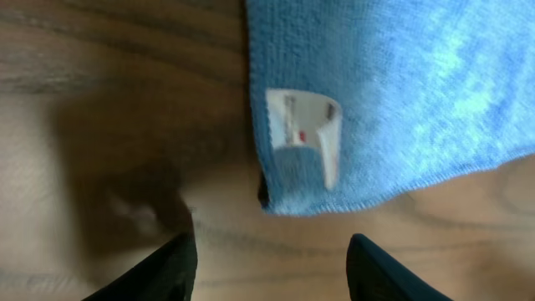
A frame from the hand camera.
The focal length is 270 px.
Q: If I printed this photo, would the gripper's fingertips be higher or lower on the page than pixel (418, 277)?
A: The gripper's fingertips are higher in the photo.
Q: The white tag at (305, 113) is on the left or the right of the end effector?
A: It's right for the white tag at (305, 113).
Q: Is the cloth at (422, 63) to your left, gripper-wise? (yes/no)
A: no
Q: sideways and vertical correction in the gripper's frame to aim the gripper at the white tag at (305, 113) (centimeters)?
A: It's 1.3 centimeters right and 4.3 centimeters up.
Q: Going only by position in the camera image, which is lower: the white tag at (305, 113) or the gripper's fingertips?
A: In the camera image, the gripper's fingertips appear lower than the white tag at (305, 113).
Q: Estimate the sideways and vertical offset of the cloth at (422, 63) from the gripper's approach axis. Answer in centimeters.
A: You'd move 6.2 centimeters right and 5.6 centimeters up.
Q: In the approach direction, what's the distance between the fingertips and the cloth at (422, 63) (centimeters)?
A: 4.2 centimeters from the fingertips.
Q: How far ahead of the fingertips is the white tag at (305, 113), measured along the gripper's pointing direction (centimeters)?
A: That'd be 1.7 centimeters.
